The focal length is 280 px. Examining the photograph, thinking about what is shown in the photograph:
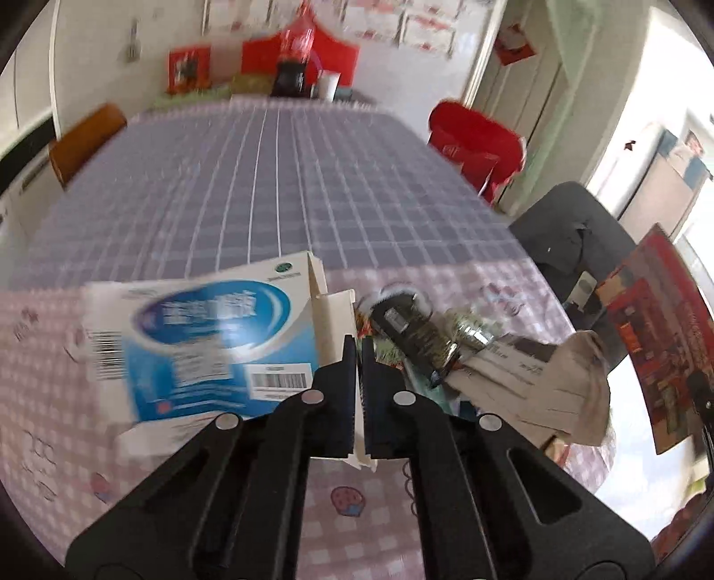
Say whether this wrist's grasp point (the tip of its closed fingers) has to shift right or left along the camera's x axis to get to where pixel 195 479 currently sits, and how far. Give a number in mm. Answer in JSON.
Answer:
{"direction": "left", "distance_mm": 39}

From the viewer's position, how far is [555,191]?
63.0cm

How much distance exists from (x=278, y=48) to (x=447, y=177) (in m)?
0.696

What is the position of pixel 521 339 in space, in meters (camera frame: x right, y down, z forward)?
(0.160, 0.062, 0.233)

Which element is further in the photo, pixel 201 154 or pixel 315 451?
pixel 201 154

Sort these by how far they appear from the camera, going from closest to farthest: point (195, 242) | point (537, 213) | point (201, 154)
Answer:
point (195, 242)
point (201, 154)
point (537, 213)

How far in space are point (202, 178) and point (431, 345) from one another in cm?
38.7

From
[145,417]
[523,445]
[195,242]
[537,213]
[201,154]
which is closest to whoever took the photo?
[523,445]

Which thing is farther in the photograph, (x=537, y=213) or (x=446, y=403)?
(x=537, y=213)

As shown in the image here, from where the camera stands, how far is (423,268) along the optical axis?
1.002 ft

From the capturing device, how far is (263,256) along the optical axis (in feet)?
0.898

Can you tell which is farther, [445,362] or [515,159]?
[515,159]

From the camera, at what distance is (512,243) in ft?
1.257

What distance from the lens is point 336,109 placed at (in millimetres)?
683

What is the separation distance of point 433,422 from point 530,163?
232.3 centimetres

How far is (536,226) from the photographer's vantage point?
0.698 m

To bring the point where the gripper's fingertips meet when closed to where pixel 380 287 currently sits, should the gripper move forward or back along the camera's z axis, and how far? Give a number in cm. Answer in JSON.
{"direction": "forward", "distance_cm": 14.5}

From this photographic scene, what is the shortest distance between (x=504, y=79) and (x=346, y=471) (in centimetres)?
248.9

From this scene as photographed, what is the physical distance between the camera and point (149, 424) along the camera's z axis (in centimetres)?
13.9

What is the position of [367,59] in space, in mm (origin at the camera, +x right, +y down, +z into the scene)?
(37, -942, 926)

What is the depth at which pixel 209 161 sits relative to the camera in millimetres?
389

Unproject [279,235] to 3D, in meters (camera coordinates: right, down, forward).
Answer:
(-0.088, -0.046, 0.298)

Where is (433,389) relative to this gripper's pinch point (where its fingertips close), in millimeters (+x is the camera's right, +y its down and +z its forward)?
(60, 56, 73)

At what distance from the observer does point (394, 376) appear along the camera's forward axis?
0.294ft

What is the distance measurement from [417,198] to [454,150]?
0.628 m

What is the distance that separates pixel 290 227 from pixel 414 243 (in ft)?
0.491

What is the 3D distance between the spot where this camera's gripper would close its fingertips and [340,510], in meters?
0.124
